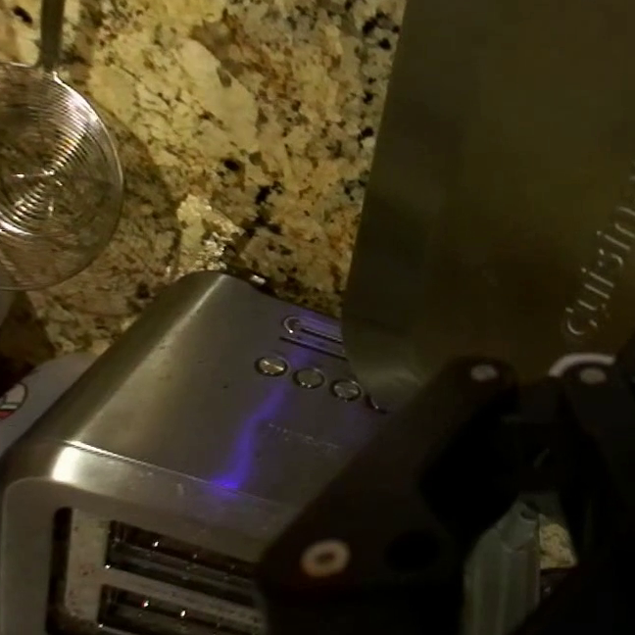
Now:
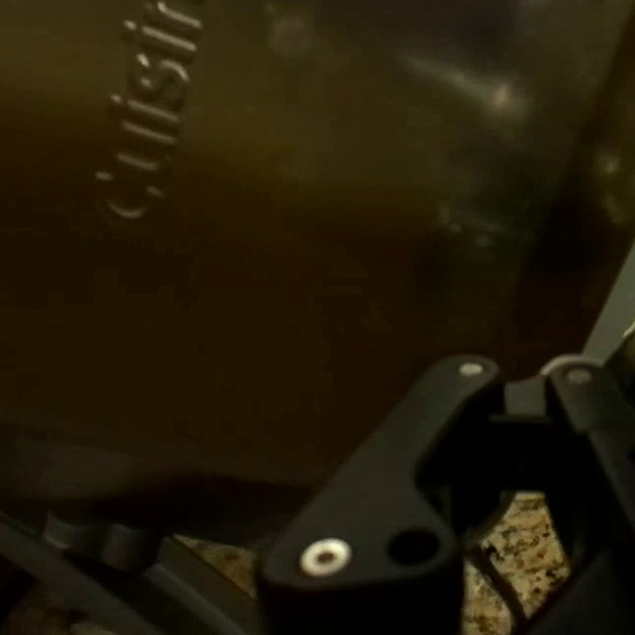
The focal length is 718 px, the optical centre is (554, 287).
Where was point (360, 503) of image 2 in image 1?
on the gripper
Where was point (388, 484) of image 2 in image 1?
on the gripper
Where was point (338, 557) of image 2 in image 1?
on the gripper
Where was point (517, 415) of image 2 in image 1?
on the gripper
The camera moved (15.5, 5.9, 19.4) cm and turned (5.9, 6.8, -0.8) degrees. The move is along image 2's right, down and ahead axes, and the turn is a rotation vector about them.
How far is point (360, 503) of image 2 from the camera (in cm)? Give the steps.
In image 1: it moves with the camera, so can't triangulate
Estimated depth: about 9.3 cm
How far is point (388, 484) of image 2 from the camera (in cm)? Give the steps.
In image 1: it moves with the camera, so can't triangulate
Estimated depth: about 9.7 cm
